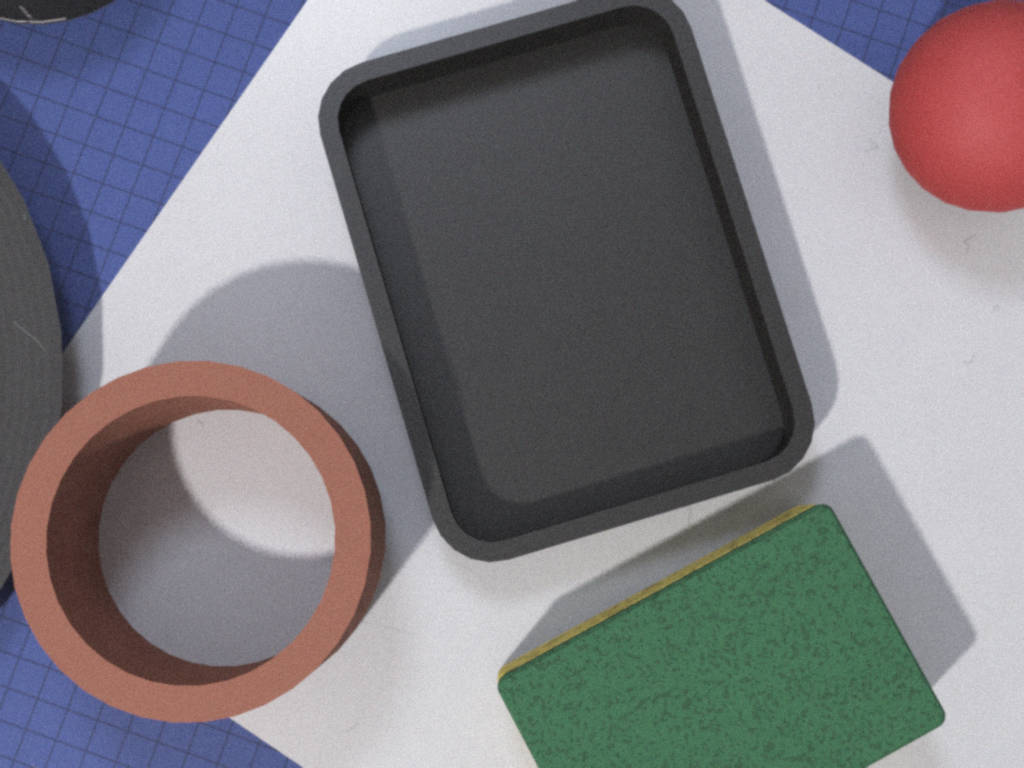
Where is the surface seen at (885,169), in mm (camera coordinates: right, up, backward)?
(115, 66, -426)

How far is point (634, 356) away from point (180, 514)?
0.144 m

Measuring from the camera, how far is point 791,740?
1.244 ft

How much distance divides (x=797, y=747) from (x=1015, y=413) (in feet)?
0.405

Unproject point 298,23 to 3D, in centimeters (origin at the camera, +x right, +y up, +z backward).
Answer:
(-6.6, 11.1, -42.9)

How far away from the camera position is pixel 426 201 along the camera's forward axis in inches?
16.56

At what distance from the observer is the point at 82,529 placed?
39.7 centimetres

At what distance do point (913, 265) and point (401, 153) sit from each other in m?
0.160

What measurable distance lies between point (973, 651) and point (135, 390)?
25.3 centimetres

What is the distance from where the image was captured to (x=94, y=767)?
40.7cm

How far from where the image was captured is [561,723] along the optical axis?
379 millimetres

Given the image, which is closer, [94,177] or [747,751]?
[747,751]

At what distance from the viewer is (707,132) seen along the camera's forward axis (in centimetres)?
40.7

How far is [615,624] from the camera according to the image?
38.2 centimetres

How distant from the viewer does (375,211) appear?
420mm

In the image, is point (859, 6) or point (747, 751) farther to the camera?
point (859, 6)
